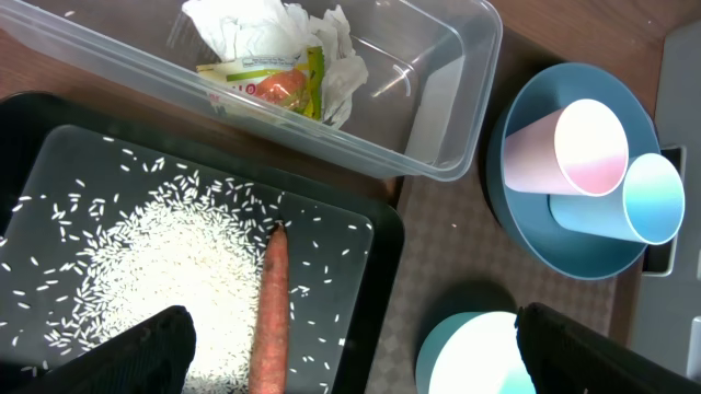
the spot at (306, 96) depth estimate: 10 inches
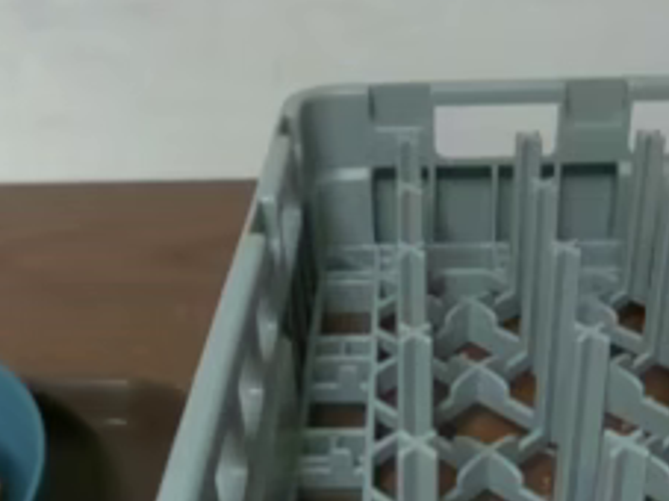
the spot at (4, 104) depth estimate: 25 inches
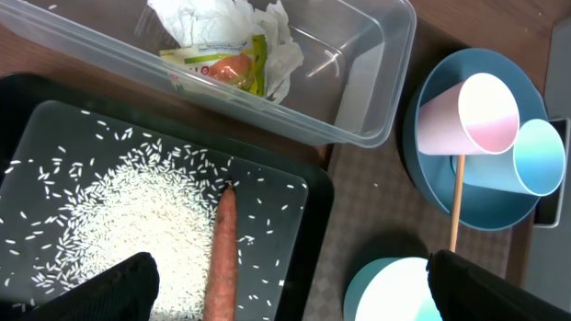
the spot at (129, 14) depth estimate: 11 inches
